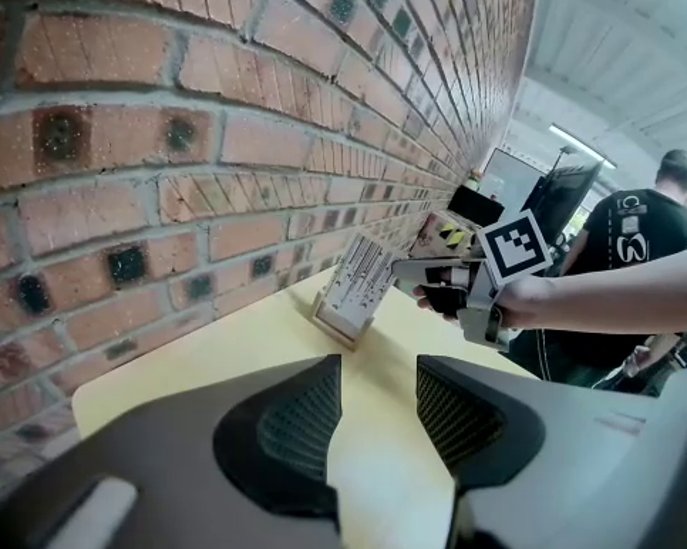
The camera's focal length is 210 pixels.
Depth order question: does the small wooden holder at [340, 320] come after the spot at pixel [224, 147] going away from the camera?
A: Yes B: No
A
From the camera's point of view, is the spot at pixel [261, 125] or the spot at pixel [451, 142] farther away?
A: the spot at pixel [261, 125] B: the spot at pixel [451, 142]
B
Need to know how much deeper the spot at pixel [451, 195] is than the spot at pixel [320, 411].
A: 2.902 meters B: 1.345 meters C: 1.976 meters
B
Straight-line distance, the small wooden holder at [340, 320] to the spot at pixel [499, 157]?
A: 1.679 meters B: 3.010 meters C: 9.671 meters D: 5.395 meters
B
